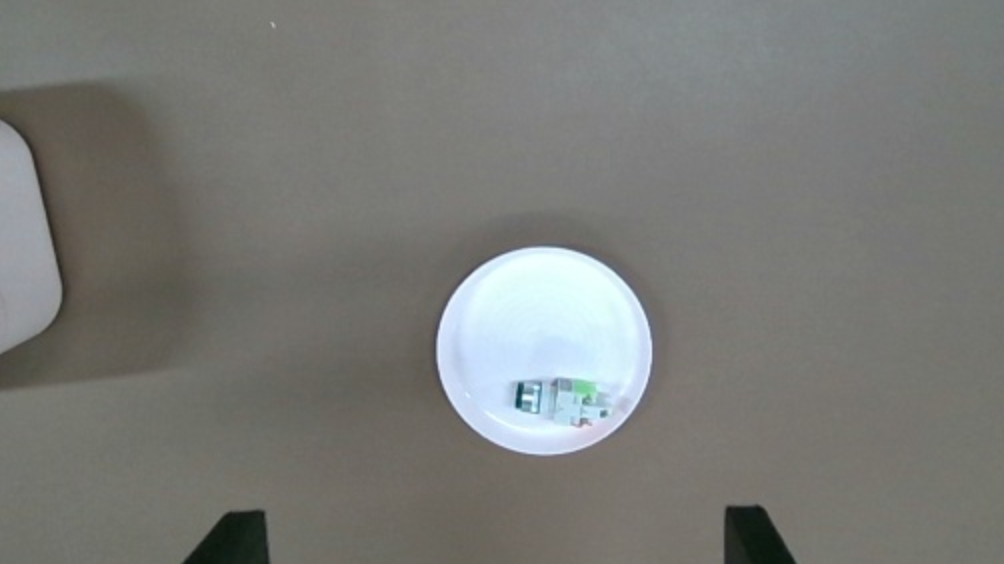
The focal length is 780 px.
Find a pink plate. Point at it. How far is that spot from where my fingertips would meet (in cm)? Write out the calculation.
Where the fingertips would meet: at (497, 523), depth ≈ 16.4 cm
Pink plate: at (485, 339), depth ≈ 67.4 cm
Forward = object depth - fingertip depth = 67.4 - 16.4 = 51.0 cm
Right of the fingertips ≈ -4.4 cm
Down from the fingertips ≈ 2.5 cm
Straight-line distance = √(forward² + right² + down²) = √(51.0² + (-4.4)² + 2.5²) = 51.3 cm
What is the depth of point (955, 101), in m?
0.641
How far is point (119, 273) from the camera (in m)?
0.677
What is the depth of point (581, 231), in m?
0.664
